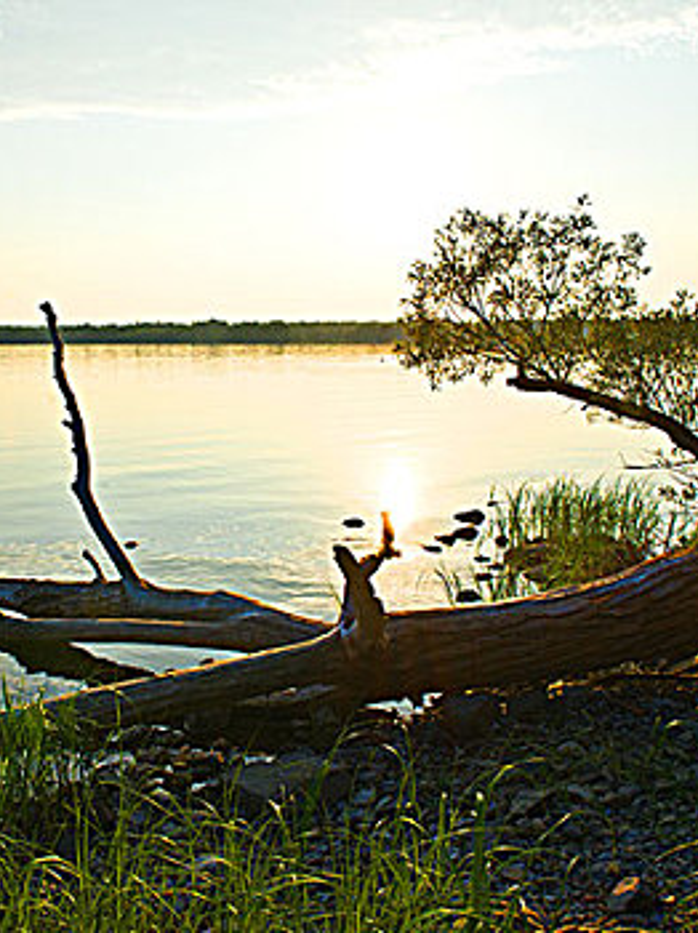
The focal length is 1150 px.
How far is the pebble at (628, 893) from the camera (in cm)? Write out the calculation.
Opposite edges: (605, 898), (659, 898)
True size ≈ 25.4 cm
Size in the image = 659 - 605 = 54 px
Distance from the camera = focal length · true size / size in the image = 1150 · 25.4 / 54 = 540.9 cm
